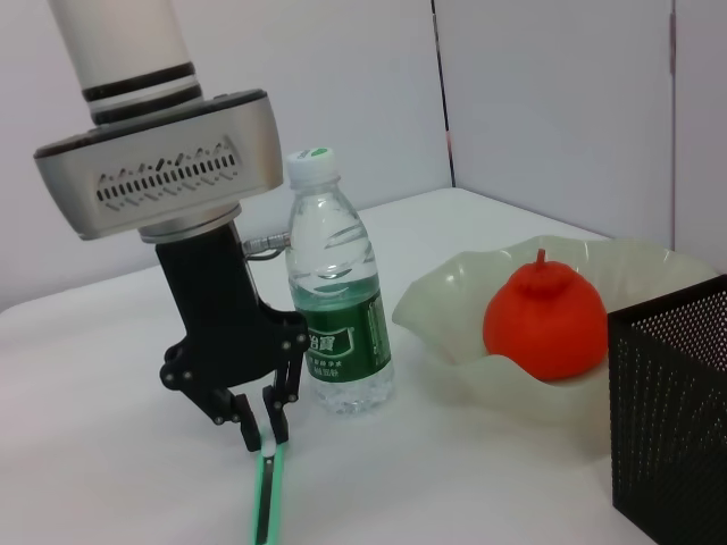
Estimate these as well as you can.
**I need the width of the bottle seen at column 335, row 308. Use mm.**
59 mm

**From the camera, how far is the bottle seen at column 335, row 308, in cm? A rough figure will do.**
44 cm

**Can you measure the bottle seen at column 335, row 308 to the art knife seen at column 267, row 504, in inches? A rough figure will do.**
5 in

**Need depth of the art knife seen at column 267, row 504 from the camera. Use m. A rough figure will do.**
0.40 m

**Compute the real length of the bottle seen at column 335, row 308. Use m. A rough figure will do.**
0.18 m

